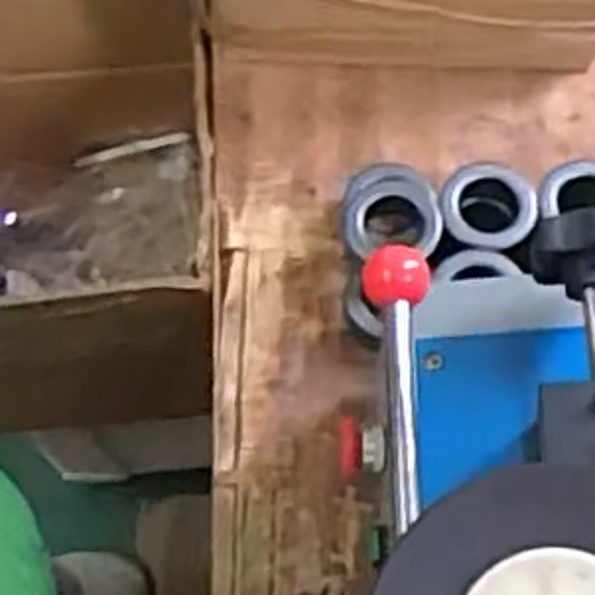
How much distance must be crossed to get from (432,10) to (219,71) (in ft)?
0.65

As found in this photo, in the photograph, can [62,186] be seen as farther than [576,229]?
Yes

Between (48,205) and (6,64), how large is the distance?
0.18 metres

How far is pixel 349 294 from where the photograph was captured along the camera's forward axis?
0.90 metres

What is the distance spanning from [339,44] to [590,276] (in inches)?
14.78

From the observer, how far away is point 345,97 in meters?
0.96

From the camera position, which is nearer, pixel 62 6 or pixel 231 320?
pixel 231 320

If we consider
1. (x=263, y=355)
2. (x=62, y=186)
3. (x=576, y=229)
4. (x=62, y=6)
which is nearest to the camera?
(x=576, y=229)

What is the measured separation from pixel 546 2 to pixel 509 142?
0.393ft

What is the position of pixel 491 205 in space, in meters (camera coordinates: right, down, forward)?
(0.142, -0.067, 0.877)

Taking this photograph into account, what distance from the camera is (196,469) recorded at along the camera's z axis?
4.782ft

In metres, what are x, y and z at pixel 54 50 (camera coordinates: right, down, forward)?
(-0.223, -0.227, 1.122)

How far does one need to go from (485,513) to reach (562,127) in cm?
59.0

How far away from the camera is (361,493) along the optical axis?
842 mm

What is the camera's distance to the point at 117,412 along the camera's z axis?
116.3cm

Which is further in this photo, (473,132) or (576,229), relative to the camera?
(473,132)

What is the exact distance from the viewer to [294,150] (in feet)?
3.11

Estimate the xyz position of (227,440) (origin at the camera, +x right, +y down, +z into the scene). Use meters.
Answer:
(-0.050, 0.103, 0.866)

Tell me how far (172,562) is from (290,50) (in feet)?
2.34

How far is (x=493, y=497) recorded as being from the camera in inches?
16.64

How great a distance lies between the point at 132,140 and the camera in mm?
1256

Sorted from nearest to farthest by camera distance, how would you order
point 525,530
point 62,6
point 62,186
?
point 525,530, point 62,6, point 62,186

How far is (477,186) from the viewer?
867mm
